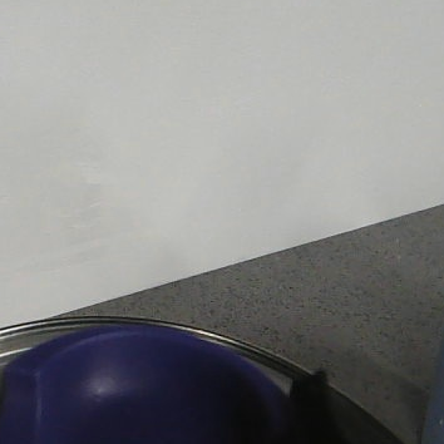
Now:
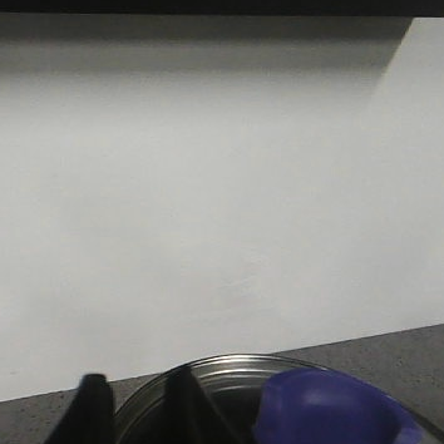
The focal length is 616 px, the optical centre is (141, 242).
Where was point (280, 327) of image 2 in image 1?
[143, 261]
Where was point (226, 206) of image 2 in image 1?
[46, 112]
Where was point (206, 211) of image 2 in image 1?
[19, 120]
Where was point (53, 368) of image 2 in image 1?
out of view
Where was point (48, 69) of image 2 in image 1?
out of view
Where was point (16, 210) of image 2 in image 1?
out of view
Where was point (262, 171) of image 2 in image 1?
[89, 61]
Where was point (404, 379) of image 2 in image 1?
[287, 306]
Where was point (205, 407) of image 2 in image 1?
on the gripper
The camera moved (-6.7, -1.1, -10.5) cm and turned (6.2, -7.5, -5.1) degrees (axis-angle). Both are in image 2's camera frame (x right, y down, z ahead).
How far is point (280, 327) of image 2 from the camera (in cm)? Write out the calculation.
Same point in image 1: (143, 261)
Lens distortion: small
With the camera's turn undone = (143, 261) rotated by (-6.2, 7.5, 5.1) degrees = (220, 332)
Parallax in x = 220 - 280 = -60 px
Pixels from centre = 220 - 141 = 79 px
Depth = (focal length · move right - pixels from centre · move ahead) / parallax = (616 · (-6.7) - 79 · (-10.5)) / (-60) = (-4127.2 - (-829.5)) / (-60) = -3297.7 / (-60) = 55.0 cm
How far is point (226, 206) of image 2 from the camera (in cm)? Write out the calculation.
Same point in image 1: (46, 112)
Lens distortion: small
With the camera's turn undone = (46, 112) rotated by (-6.2, 7.5, 5.1) degrees = (137, 177)
Parallax in x = 137 - 226 = -89 px
Pixels from centre = 137 - 141 = -4 px
Depth = (focal length · move right - pixels from centre · move ahead) / parallax = (616 · (-6.7) - (-4) · (-10.5)) / (-89) = (-4127.2 - 42) / (-89) = -4169.2 / (-89) = 46.8 cm
